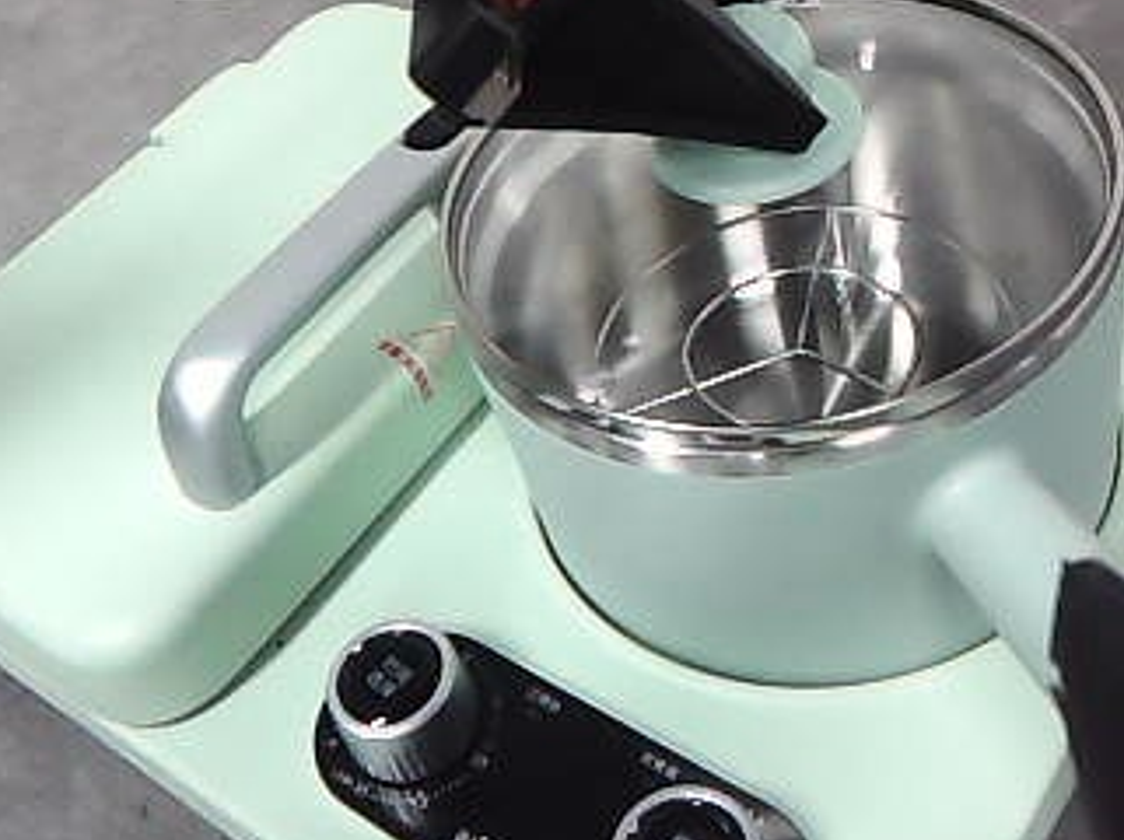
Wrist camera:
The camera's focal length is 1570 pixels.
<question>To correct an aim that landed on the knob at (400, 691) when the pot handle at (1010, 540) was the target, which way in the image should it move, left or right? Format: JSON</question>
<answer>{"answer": "right"}</answer>
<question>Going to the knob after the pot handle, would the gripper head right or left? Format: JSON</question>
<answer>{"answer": "left"}</answer>
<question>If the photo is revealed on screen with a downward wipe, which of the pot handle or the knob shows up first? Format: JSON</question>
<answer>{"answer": "the pot handle"}</answer>
